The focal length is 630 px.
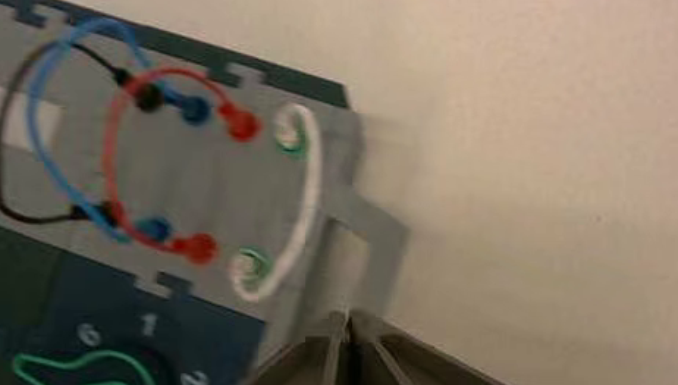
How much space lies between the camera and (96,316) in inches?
11.84

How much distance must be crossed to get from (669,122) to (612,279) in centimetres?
9.0

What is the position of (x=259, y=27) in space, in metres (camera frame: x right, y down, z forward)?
(-0.047, -0.096, 0.368)

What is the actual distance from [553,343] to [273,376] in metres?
0.273

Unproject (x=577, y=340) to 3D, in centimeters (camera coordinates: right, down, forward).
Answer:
(12.7, 7.9, 33.5)

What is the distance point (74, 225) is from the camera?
0.307 meters

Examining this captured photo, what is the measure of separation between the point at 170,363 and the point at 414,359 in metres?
0.217

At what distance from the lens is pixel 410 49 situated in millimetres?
359

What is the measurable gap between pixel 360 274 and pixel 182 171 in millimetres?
111

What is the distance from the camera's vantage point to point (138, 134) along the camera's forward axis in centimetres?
31.1

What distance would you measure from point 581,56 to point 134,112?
0.242 m

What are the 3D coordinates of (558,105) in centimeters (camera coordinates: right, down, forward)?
(12.0, -4.8, 34.9)

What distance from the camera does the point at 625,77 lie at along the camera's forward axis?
1.142 feet

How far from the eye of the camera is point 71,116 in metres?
0.315

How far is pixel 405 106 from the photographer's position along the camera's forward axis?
1.168ft

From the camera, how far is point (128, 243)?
0.995ft

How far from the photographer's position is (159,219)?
11.98 inches

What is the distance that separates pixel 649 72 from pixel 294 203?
0.682ft
